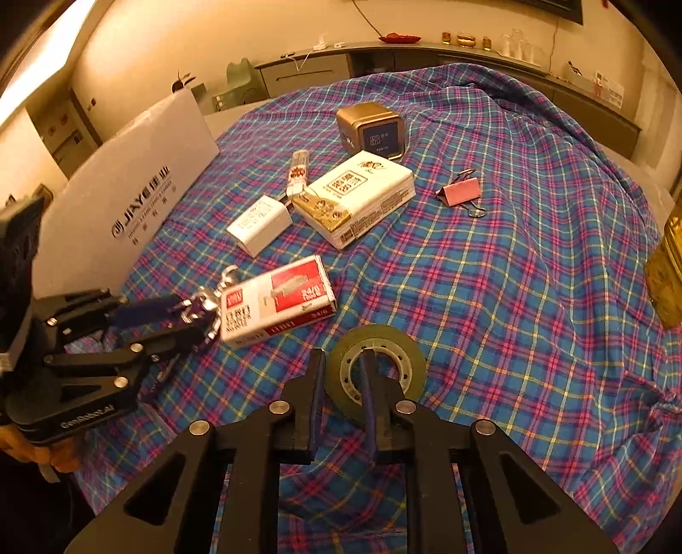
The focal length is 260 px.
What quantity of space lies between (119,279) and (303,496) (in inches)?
10.25

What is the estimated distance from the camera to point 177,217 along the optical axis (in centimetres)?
25.0

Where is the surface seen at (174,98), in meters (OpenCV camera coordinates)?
(-0.207, -0.237, 0.210)

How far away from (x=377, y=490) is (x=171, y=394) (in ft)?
0.46

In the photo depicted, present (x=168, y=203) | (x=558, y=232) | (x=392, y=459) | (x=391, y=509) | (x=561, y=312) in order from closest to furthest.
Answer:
(x=392, y=459), (x=391, y=509), (x=561, y=312), (x=558, y=232), (x=168, y=203)

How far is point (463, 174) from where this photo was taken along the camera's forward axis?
7.60 inches

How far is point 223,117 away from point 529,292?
25.01 inches

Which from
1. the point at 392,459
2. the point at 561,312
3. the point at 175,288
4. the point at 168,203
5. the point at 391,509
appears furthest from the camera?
the point at 168,203

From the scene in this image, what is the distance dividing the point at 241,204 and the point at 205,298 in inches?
4.34

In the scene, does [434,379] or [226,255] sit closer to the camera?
[434,379]

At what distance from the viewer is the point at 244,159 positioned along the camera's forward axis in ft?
0.94

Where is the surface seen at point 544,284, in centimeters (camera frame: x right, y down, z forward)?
(12.5, -0.3, 12.6)

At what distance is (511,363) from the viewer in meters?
0.11

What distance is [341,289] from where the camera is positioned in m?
0.15

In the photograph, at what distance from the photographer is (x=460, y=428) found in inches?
2.73

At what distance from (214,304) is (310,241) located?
81mm

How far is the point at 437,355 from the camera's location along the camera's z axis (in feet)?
0.40

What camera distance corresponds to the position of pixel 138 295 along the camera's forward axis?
0.20 meters

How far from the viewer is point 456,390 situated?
0.11 meters

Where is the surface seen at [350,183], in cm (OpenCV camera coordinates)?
(0.7, -7.2, 17.0)

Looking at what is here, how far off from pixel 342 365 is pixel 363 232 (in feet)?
0.30

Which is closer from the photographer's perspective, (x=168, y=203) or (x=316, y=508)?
(x=316, y=508)

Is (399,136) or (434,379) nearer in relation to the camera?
(434,379)
